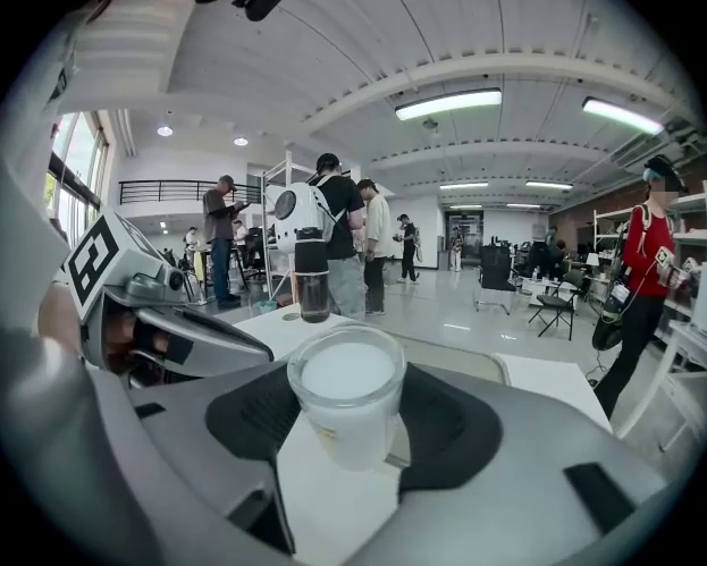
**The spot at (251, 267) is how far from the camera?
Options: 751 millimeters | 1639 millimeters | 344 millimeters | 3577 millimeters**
3577 millimeters

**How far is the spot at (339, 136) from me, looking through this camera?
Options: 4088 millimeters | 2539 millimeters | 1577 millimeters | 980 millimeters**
2539 millimeters

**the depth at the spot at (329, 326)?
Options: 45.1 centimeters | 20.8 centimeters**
45.1 centimeters

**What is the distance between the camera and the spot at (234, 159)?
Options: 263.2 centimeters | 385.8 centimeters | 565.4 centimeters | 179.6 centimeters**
565.4 centimeters

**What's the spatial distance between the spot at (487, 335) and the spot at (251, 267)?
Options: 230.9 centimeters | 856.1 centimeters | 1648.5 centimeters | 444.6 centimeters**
444.6 centimeters

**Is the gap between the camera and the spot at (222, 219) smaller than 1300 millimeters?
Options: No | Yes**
No

